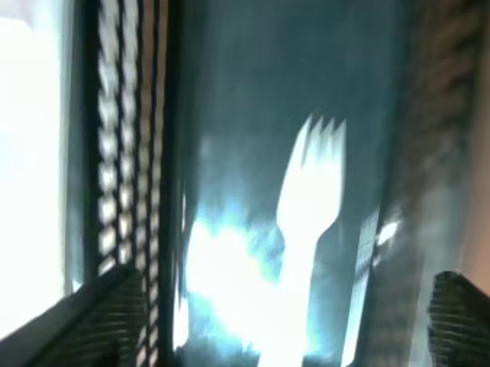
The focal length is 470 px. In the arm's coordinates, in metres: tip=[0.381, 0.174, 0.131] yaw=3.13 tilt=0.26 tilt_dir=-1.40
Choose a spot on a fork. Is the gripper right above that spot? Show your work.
Fork: pixel (312, 184)
Where the gripper would land: (299, 154)
Error right in the image: about 0.006 m
Error up in the image: about -0.016 m
Image right, in the arm's axes = (cos(yaw), sin(yaw)) = (cos(3.13), sin(3.13)) = (-1.000, 0.012)
Image up, in the arm's axes = (-sin(yaw), cos(yaw)) = (-0.012, -1.000)
Move = error right * image right + error up * image up = 0.006 * (-1.000, 0.012) + (-0.016) * (-0.012, -1.000) = (-0.006, 0.016) m
Goal = tip + move = (0.381, 0.174) + (-0.006, 0.016) = (0.375, 0.190) m
Distance to move = sqrt((-0.006)^2 + 0.016^2) = 0.017 m
Lined up (within 0.02 m)? 0.017 < 0.02, so yes
